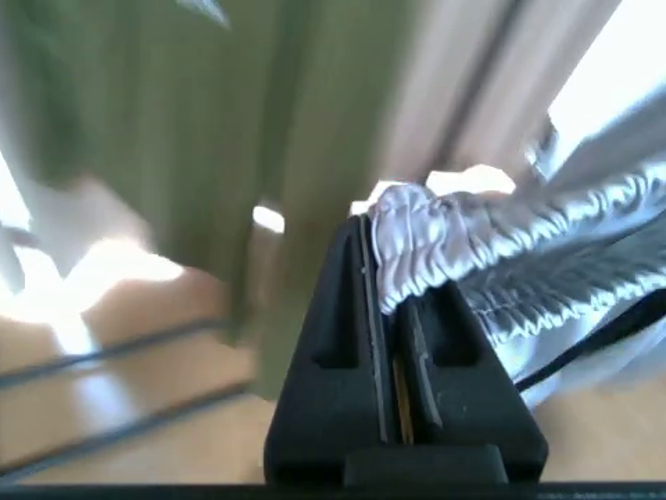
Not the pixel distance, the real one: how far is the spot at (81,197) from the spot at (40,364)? It comes to 33.5 centimeters.
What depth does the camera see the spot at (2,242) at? Close to 68.6 centimeters.
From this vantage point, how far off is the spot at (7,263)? It's roughly 72.4 centimeters from the lens.
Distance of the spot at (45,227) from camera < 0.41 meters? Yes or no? No
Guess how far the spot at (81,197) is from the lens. 70.1 centimeters.
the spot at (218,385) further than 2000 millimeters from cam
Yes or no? No
